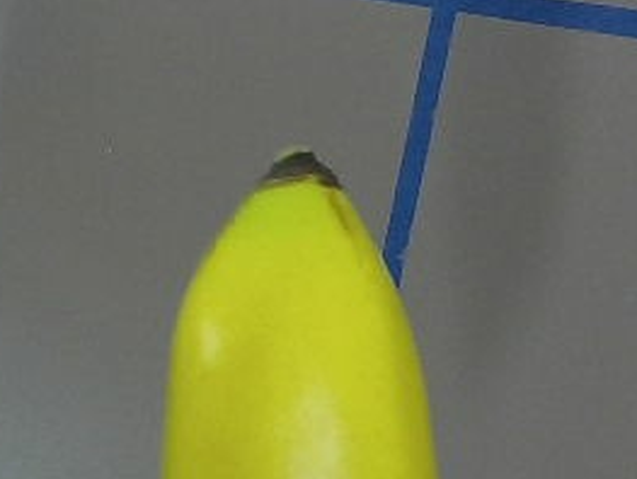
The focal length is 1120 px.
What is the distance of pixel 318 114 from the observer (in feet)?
1.544

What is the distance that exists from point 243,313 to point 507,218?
0.963 feet

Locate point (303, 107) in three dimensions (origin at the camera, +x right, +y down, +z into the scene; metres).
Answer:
(-0.006, -0.056, 0.473)

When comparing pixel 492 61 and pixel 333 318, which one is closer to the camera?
pixel 333 318

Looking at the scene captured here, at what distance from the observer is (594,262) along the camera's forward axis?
0.421 m

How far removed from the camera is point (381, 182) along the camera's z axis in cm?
45.9

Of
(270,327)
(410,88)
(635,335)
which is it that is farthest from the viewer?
(410,88)

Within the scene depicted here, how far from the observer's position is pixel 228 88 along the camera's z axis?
0.491 metres

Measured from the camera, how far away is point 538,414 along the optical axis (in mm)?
434

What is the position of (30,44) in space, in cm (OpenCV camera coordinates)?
(-14.5, -9.8, 54.6)

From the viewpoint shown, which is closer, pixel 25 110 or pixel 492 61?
pixel 492 61

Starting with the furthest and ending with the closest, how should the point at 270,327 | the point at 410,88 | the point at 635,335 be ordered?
the point at 410,88
the point at 635,335
the point at 270,327

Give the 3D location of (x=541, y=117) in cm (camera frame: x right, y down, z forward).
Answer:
(8.3, -4.6, 42.7)

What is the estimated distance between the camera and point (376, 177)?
46.0 cm

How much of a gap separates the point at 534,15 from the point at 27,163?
26.3cm

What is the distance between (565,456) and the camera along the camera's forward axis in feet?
1.413

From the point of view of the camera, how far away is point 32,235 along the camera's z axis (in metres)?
0.551

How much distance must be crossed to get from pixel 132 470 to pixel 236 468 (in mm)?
400

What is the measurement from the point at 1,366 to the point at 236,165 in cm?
17.6

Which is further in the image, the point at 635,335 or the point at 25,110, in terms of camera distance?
the point at 25,110

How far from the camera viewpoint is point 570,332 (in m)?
0.427

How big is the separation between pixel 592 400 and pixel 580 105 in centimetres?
10.7
